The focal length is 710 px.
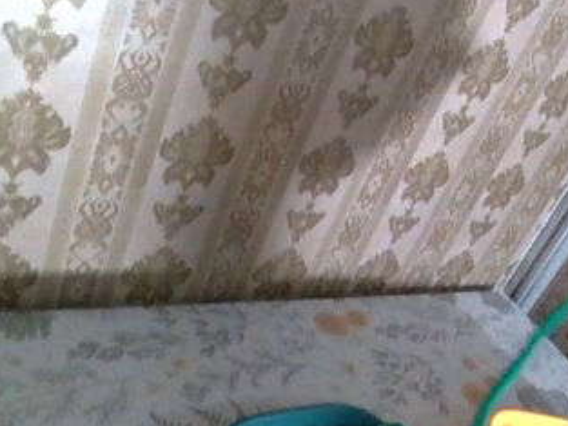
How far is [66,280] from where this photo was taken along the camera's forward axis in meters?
0.645

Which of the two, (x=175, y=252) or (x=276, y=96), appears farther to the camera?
(x=175, y=252)

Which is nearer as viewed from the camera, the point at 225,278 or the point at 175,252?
the point at 175,252

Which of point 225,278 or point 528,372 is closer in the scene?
point 225,278

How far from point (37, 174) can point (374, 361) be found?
0.375m

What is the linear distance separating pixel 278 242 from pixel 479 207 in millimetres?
282

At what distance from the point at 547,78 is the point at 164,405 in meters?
0.536

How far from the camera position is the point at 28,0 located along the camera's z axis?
498 mm

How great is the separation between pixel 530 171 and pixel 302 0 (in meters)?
0.426

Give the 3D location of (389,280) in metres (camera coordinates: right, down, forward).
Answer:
(0.131, 0.084, 0.868)

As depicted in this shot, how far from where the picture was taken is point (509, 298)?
1.003 meters

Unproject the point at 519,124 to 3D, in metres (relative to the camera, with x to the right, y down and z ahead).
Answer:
(0.274, -0.104, 0.804)

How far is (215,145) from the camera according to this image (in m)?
0.632

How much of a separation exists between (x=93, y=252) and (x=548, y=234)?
0.621 m

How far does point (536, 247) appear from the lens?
3.187 feet

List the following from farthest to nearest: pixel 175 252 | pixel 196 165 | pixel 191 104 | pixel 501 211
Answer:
pixel 501 211
pixel 175 252
pixel 196 165
pixel 191 104

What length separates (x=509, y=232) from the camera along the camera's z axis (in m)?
0.929

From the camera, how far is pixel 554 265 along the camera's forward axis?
96.7 cm

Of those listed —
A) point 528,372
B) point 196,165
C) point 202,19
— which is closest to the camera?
point 202,19

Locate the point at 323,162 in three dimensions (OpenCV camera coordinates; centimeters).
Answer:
(4.1, -4.9, 70.1)

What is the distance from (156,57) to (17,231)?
0.179m

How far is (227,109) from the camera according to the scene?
2.019 ft

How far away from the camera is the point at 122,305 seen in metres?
0.692
